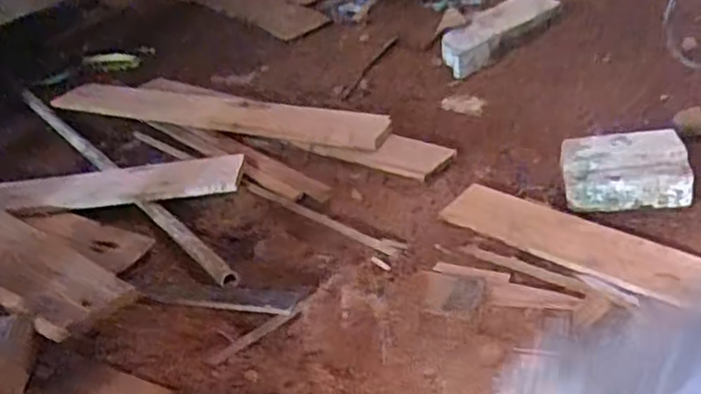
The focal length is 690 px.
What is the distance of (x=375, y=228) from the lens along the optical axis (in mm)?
1067

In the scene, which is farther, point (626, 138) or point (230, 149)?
point (230, 149)

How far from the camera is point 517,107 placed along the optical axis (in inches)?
56.85

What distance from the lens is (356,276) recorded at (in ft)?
3.23

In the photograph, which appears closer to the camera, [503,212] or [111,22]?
[503,212]

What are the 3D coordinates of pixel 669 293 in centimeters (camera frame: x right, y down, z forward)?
(39.8, 12.1, 86.3)

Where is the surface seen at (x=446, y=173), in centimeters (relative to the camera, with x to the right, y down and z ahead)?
(16.2, -3.9, 116.9)

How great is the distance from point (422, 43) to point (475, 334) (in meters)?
0.90

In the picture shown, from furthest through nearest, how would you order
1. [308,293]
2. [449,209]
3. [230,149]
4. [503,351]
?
[230,149] > [449,209] > [308,293] > [503,351]

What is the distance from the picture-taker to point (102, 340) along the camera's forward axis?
2.986 feet

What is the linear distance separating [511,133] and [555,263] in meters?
0.59

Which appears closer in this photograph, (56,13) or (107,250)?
(107,250)

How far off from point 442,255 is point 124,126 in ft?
2.58

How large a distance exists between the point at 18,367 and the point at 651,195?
0.86 metres

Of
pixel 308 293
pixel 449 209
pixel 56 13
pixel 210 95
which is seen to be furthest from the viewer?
pixel 56 13

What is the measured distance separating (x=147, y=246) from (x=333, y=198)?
0.30 m

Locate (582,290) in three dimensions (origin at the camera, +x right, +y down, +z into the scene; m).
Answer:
(0.298, 0.120, 0.891)

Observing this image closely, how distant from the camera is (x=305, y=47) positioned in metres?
1.79

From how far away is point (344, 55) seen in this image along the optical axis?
1.70 metres

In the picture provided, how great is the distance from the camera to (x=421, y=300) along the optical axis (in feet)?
3.02

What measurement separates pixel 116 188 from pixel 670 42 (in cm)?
111.8

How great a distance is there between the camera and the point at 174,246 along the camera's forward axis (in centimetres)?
106.8

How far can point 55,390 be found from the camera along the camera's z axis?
0.81 metres
